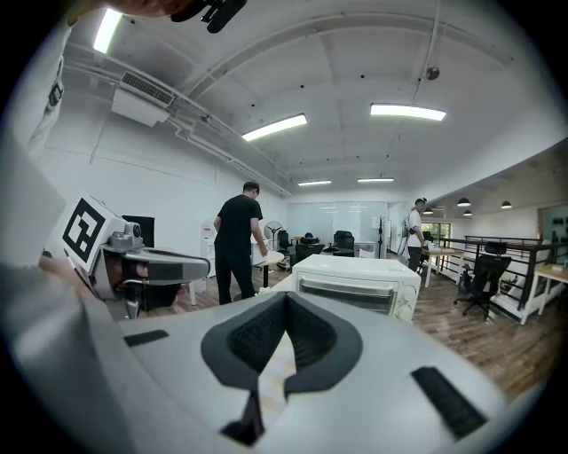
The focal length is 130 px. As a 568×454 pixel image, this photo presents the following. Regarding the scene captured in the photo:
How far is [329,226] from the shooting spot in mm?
5353

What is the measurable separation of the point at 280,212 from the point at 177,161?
431.7 centimetres

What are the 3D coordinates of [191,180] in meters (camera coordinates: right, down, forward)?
(-2.155, -1.086, 2.538)

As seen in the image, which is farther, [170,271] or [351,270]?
[351,270]

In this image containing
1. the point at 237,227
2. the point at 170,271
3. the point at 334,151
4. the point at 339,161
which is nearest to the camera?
the point at 170,271

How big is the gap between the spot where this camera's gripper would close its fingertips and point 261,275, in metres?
3.242

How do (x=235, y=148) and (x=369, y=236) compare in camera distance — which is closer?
(x=235, y=148)

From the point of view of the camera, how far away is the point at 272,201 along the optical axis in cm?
550.0

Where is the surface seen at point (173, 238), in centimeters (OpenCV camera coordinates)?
(-227.9, 20.4, 221.0)

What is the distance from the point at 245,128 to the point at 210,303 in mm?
3842

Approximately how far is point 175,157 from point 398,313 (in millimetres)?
3700

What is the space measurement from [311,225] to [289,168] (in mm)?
2588

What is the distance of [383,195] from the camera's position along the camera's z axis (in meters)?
4.524

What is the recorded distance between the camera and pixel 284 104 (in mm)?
2126

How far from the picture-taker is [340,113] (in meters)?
2.338

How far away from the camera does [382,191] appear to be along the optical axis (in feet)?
14.882

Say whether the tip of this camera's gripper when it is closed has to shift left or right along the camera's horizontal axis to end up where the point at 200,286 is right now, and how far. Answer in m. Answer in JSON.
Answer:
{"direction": "left", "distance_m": 1.519}

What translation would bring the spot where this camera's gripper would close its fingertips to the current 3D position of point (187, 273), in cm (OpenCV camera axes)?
(-10.7, -0.2, 2.2)

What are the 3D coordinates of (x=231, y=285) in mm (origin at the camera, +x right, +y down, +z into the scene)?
(-1140, 1144, 2489)

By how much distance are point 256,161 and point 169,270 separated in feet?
15.237

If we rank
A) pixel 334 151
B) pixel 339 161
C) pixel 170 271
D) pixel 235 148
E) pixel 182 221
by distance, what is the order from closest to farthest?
pixel 170 271, pixel 182 221, pixel 235 148, pixel 334 151, pixel 339 161

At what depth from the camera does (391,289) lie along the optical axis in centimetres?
32.8

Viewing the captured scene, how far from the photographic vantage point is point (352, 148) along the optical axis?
11.833 feet

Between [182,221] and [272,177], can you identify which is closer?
[182,221]

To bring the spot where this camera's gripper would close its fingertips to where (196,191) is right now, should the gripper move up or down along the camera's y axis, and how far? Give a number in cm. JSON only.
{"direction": "up", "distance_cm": 92.1}

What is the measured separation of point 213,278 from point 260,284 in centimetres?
109.5

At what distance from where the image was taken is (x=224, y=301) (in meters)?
1.395
